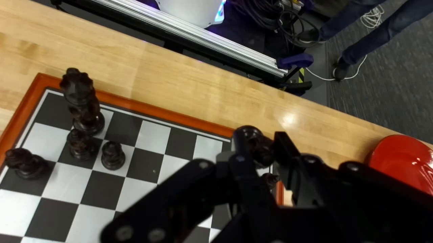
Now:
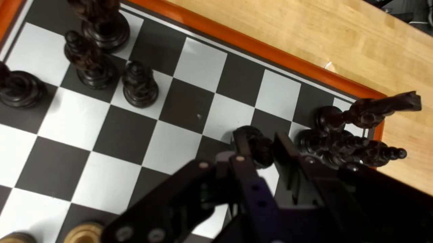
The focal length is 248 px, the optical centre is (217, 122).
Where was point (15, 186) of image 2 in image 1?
[25, 235]
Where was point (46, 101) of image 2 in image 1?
[48, 172]
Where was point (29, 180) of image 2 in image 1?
[35, 230]
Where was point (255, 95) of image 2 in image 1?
[191, 153]
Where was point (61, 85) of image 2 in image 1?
[58, 160]
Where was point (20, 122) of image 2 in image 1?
[29, 189]
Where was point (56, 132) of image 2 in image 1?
[55, 193]
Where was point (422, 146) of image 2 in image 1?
hidden
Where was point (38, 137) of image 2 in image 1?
[41, 198]
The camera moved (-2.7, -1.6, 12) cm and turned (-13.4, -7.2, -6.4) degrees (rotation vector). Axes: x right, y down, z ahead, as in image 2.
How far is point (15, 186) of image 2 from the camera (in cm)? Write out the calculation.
Same point in image 1: (25, 235)
Lens distortion: small
Corrected for the turn = (25, 235) rotated by (13.4, 7.2, 6.4) degrees = (74, 148)
Parallax in x = 74 - 15 = 59 px
Pixels from centre = 74 - 217 = -143 px
Depth = (focal length * move right - pixels from centre * move ahead) / parallax = (248 * (-2.7) - (-143) * 12) / 59 = (-669.6 - (-1716)) / 59 = 1046.4 / 59 = 17.7 cm
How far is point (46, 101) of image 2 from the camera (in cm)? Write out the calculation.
Same point in image 1: (48, 172)
Lens distortion: small
Corrected for the turn = (48, 172) rotated by (13.4, 7.2, 6.4) degrees = (91, 96)
Parallax in x = 91 - 46 = 45 px
Pixels from centre = 91 - 217 = -126 px
Depth = (focal length * move right - pixels from centre * move ahead) / parallax = (248 * (-2.7) - (-126) * 12) / 45 = (-669.6 - (-1512)) / 45 = 842.4 / 45 = 18.7 cm
